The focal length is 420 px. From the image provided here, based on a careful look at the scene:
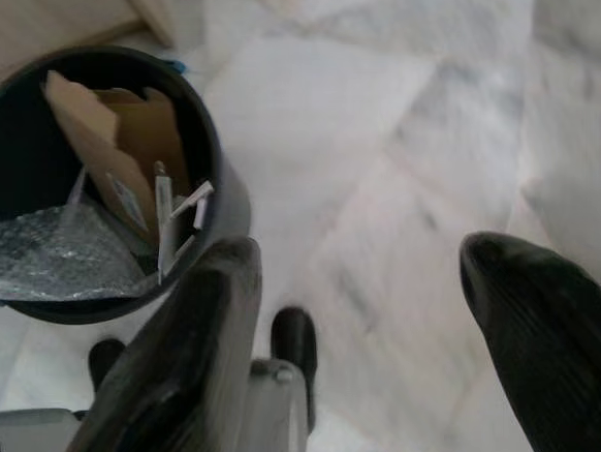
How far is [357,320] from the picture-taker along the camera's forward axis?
0.629 metres

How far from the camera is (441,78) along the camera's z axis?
25.87 inches

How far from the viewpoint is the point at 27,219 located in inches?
18.01

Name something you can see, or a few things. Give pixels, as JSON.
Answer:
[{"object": "bin wall", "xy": [228, 200]}]

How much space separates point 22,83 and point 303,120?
1.210 feet

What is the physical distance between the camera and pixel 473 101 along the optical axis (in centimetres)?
65.2

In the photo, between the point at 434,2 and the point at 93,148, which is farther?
the point at 434,2

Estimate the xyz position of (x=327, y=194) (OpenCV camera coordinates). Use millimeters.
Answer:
(42, -48, 650)

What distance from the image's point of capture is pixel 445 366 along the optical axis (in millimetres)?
614

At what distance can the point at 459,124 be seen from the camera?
2.134ft

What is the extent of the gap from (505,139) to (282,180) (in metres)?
0.355

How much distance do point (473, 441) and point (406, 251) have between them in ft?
0.951

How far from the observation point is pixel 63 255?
440mm

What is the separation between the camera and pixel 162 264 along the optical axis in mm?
415

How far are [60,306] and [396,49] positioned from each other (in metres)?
0.586

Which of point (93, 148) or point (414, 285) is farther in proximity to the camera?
point (414, 285)

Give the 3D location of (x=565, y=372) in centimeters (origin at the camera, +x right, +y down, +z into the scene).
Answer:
(4.0, 2.2, 6.2)

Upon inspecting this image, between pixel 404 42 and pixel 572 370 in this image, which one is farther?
pixel 404 42
